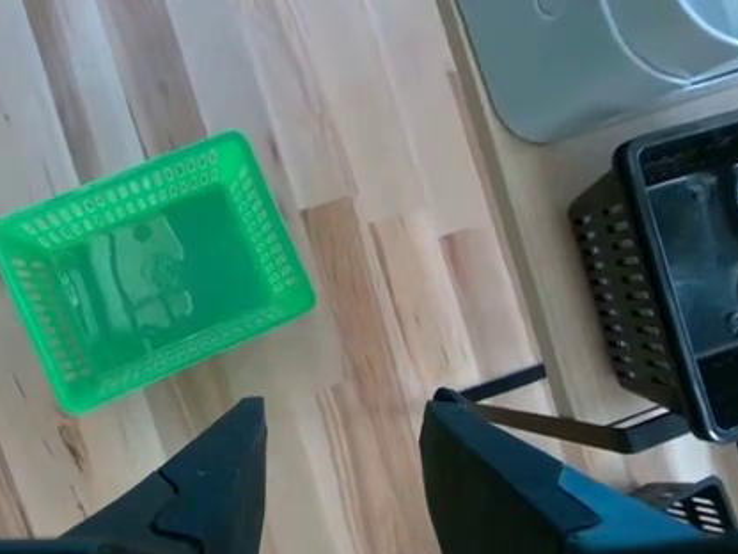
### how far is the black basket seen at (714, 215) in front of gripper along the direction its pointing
about 6.6 in

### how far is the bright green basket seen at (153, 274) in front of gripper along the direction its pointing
about 10.5 in

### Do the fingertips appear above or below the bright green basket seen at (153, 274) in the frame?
below

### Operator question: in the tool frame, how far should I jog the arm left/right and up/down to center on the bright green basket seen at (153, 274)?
left 4.0 in, down 1.9 in

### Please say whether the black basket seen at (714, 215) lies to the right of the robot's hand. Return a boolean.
true

